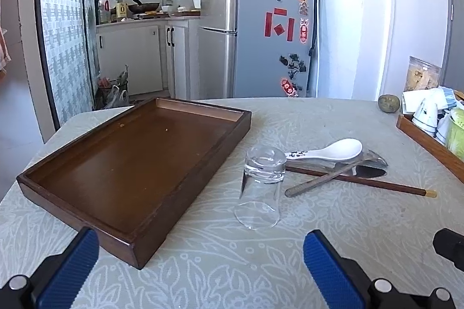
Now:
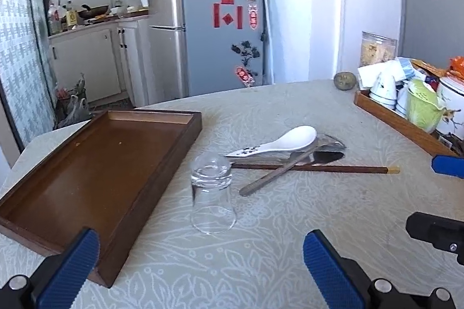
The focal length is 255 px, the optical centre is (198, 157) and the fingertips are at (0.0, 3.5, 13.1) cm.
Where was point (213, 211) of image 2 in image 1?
[257, 207]
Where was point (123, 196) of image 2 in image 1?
[166, 180]
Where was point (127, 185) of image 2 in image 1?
[170, 170]
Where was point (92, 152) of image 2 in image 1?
[136, 135]
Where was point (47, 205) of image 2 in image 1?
[83, 178]
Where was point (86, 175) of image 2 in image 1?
[127, 155]
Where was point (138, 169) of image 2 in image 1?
[183, 157]
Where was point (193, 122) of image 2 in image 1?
[243, 120]
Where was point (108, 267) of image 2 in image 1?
[143, 246]
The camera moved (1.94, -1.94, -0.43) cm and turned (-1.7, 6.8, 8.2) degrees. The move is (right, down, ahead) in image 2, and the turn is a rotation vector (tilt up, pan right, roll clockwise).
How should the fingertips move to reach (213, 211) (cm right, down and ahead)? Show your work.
In image 1: (257, 207)
Lens distortion: small
Corrected for the turn = (257, 207) rotated by (1.7, -6.8, -8.2) degrees = (231, 192)
Parallax in y = 192 - 211 = -19 px
Pixels from centre = 192 - 157 = 35 px
Depth = (focal length · move down - pixels from centre · move ahead) / parallax = (255 · (-1.94) - 35 · (-0.43)) / (-19) = (-494.7 - (-15.05)) / (-19) = -479.65 / (-19) = 25.2 cm
Right of the camera = (x - centre x) · depth / focal length = (213 - 198) · 25.2 / 255 = 1.5 cm
Down from the camera = (y - centre y) · depth / focal length = (211 - 157) · 25.2 / 255 = 5.3 cm
From the fingertips = (right, down, depth) - fingertips = (1.5, 5.3, 25.2) - (0.0, 3.5, 13.1) = (1.5, 1.8, 12.1) cm
Would the fingertips close on that exact spot? no
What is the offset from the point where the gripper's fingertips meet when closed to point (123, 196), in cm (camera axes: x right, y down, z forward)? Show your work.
In image 1: (166, 180)
Lens distortion: too large to triangulate
Depth by eye ≈ 26.4 cm
Right of the camera ≈ -8.1 cm
Down from the camera ≈ 4.2 cm
From the fingertips = (right, down, depth) - fingertips = (-8.1, 4.2, 26.4) - (0.0, 3.5, 13.1) = (-8.1, 0.7, 13.3) cm
Would the fingertips close on that exact spot? no
